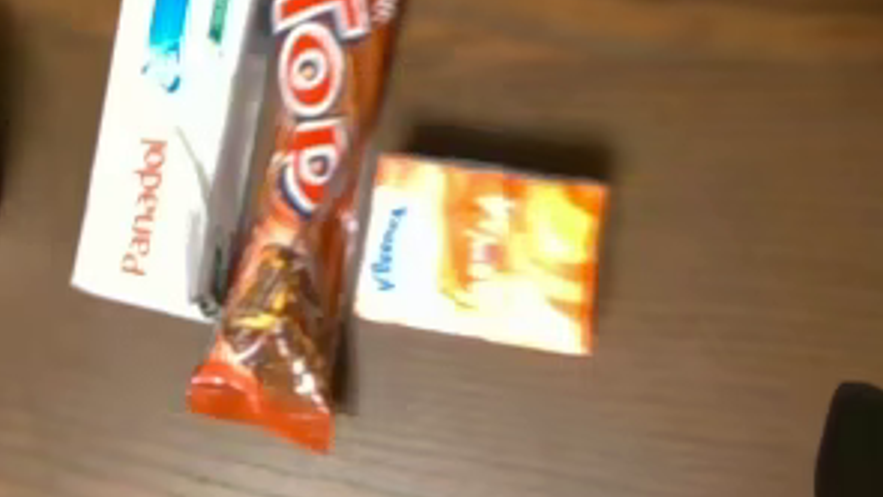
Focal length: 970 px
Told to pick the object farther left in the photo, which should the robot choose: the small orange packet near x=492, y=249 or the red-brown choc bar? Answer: the red-brown choc bar
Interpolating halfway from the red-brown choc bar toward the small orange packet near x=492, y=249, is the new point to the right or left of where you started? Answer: right
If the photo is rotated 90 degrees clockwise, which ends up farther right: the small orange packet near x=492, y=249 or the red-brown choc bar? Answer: the red-brown choc bar
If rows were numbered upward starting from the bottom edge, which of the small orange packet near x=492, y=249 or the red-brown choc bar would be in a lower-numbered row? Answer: the small orange packet
